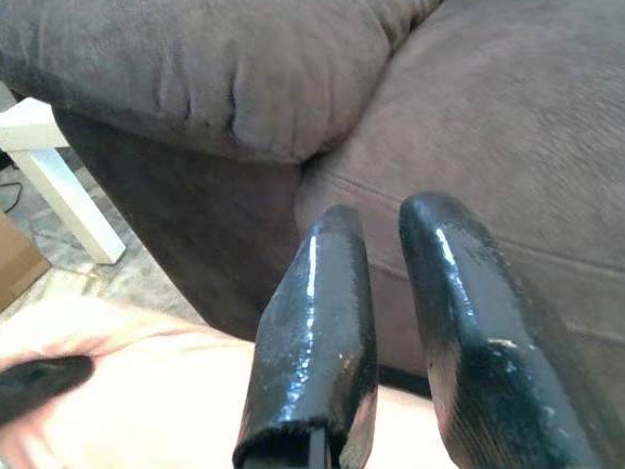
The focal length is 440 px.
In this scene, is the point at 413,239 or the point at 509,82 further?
the point at 509,82

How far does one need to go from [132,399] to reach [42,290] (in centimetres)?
77.8

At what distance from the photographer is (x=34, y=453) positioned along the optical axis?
26.6 cm

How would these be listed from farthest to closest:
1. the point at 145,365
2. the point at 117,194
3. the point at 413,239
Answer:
the point at 117,194, the point at 145,365, the point at 413,239

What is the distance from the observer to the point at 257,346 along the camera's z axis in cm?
6.3

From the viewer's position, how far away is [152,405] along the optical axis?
0.283 metres

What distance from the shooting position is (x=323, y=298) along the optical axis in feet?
0.204

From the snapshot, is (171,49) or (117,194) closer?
(171,49)

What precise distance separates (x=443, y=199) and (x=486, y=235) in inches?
0.56

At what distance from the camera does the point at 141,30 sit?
21.5 centimetres

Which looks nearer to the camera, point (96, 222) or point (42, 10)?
point (42, 10)

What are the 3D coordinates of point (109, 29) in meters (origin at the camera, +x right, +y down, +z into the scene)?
(-0.103, -0.104, 0.218)

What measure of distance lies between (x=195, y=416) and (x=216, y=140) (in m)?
0.172

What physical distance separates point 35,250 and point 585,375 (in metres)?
1.085

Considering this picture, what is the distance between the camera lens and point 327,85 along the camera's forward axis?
244 mm

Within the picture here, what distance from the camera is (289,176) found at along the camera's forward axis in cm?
29.3

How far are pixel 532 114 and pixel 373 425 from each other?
228 millimetres

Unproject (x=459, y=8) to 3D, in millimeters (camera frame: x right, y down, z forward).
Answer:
(123, -190, 354)

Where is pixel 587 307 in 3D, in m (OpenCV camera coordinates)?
(0.144, 0.038, 0.223)

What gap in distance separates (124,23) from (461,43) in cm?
21.9

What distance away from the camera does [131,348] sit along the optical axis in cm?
31.2

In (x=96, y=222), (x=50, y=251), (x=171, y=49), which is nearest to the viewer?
(x=171, y=49)

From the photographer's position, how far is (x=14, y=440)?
264mm
